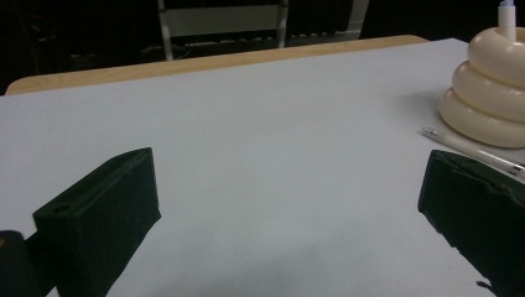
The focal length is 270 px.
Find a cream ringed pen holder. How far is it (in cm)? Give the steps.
Location: (482, 104)
Edges: (481, 32), (481, 141)
Span in pixels = 141 - 32 = 109 px
Physical span ≈ 10.9 cm
Distance = focal length * physical span / span in pixels = 270 * 10.9 / 109 = 27.0 cm
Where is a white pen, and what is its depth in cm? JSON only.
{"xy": [505, 163], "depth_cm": 25.6}
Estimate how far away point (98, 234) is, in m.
0.063
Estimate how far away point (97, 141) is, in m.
0.249
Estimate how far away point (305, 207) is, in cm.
20.6
